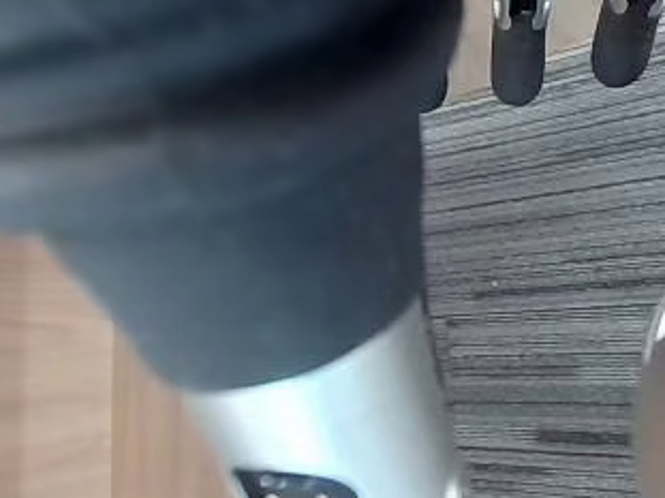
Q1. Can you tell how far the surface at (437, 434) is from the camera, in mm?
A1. 77 mm.

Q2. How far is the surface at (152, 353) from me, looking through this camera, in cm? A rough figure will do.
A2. 7 cm.

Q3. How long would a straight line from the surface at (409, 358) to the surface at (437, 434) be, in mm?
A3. 13 mm.

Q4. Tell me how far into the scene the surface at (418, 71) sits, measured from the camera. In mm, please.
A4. 60 mm.

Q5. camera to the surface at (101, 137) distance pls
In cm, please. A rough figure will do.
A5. 6 cm.

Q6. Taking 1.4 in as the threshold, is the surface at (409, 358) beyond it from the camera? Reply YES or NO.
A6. YES.

